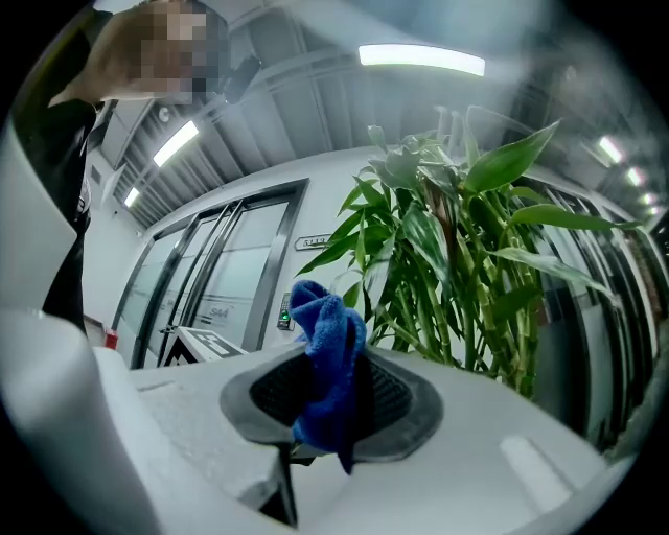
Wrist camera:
Q1. How much farther than point (350, 359) is point (457, 204) from the camera? No need to be exact. Write numbers in words.
A1. ten centimetres

Q2. Which is further into the scene, the cloth seen at (326, 356) or point (230, 301)?
A2. point (230, 301)

Q3. Would you say point (214, 200) sits under 390 centimetres away from the camera?
A3. yes

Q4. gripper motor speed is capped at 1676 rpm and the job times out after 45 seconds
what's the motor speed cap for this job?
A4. the motor speed is capped at 1676 rpm.

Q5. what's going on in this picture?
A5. a dark gripper is holding a blue cloth over a white surface, with a tall green plant behind it, glass doors in the background and a person at the upper left whose face is pixelated.

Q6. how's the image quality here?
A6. it's a bit soft and hazy, with strong fisheye distortion and dark corners.

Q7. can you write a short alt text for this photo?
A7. fisheye view of a bright indoor space with a gripper, a leafy plant and glass doors.

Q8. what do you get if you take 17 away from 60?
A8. it's 43

